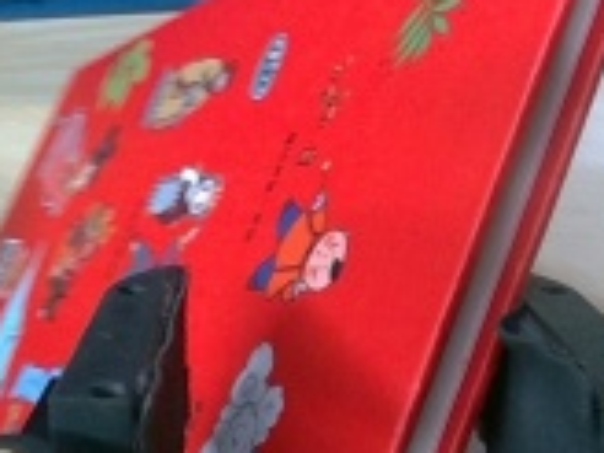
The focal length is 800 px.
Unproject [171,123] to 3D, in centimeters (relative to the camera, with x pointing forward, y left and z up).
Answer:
(19.7, 3.2, 2.5)

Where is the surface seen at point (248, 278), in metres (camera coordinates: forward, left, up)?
(0.125, 0.009, -0.008)

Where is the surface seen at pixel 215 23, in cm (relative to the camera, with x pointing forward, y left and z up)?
(20.3, 2.2, 5.0)

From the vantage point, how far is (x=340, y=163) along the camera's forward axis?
113 millimetres

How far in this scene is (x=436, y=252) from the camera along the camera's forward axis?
8.6cm

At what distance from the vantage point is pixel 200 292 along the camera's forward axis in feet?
0.467

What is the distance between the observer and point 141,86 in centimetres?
22.7

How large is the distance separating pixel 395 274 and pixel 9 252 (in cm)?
20.4

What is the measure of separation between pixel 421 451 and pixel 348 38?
7.8 centimetres

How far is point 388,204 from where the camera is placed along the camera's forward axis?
96mm

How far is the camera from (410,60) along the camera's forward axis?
0.108 m

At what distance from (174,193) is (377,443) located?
0.108 meters

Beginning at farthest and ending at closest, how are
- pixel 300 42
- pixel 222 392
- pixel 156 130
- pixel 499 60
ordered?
pixel 156 130 > pixel 300 42 > pixel 222 392 > pixel 499 60

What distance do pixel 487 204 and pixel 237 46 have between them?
0.114 meters

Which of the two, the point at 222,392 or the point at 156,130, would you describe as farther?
the point at 156,130

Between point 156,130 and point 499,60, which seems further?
point 156,130

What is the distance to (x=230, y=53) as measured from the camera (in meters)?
0.186

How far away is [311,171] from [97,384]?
59 millimetres

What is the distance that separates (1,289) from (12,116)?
121 millimetres

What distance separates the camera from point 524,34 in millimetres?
90

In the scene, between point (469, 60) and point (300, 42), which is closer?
point (469, 60)

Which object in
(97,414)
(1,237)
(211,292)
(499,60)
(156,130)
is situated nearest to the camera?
(97,414)

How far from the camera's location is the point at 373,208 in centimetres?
9.8
